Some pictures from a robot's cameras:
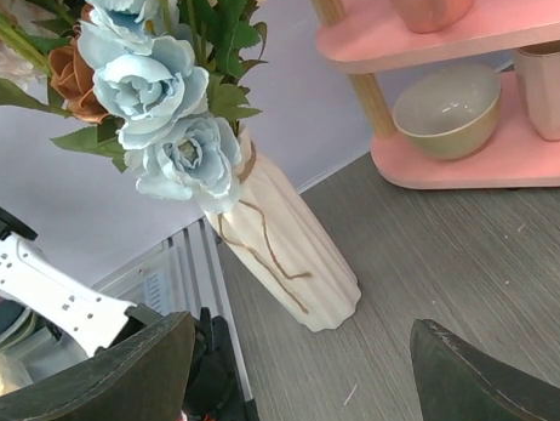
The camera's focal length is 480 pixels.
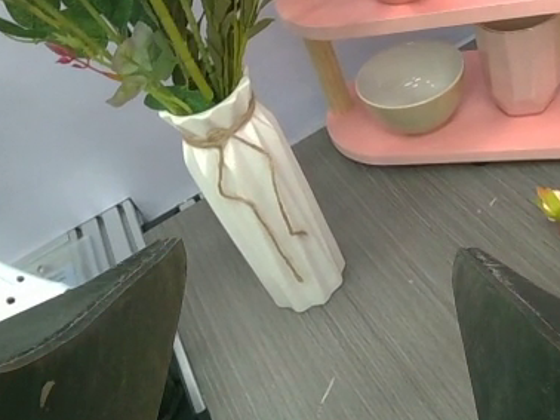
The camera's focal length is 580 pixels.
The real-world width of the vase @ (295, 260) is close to 7.7 cm.
